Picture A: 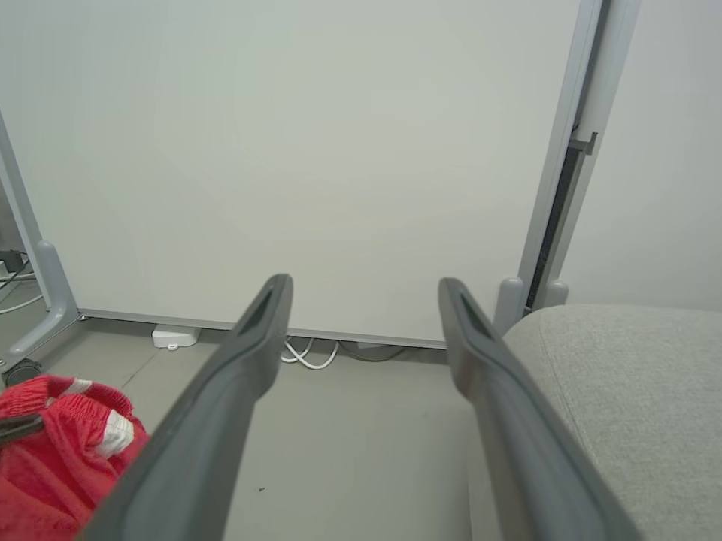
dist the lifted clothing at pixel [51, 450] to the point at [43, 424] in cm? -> 1.7 centimetres
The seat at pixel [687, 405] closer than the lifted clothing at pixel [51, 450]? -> no
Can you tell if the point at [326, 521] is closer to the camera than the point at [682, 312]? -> no
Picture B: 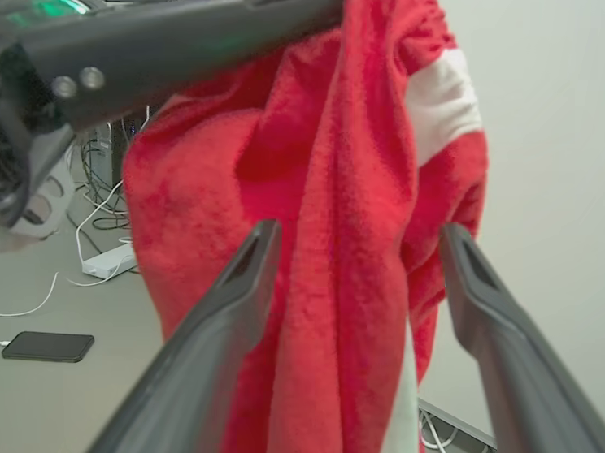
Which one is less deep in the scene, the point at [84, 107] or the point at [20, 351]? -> the point at [84, 107]
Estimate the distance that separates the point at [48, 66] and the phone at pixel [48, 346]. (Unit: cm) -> 105.8 centimetres
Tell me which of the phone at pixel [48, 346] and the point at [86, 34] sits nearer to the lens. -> the point at [86, 34]
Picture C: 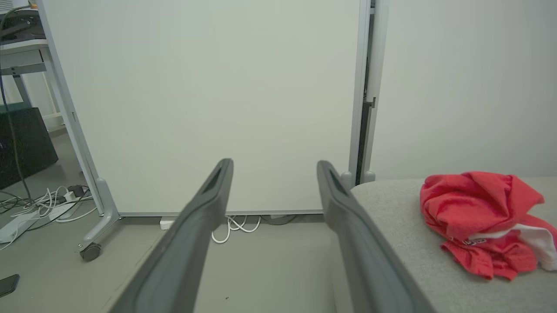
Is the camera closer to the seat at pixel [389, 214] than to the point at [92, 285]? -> yes
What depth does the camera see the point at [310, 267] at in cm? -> 69.6 centimetres
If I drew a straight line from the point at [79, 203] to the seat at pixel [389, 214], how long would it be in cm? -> 147.6 centimetres
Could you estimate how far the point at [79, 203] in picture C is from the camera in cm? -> 111.8 centimetres
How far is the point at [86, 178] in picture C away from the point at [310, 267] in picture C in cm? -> 106.3 centimetres
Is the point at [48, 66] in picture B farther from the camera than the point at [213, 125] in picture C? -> no
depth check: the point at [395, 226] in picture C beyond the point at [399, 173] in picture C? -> no
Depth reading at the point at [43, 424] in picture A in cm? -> 22.3 centimetres
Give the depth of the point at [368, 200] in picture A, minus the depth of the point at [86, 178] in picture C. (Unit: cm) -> -31.8 centimetres
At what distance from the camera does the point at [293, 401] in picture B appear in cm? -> 10.3 centimetres
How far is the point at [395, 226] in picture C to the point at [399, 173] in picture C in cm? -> 49.6 centimetres
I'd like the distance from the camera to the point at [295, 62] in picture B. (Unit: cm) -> 10.1 centimetres
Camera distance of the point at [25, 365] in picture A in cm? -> 72.1 centimetres
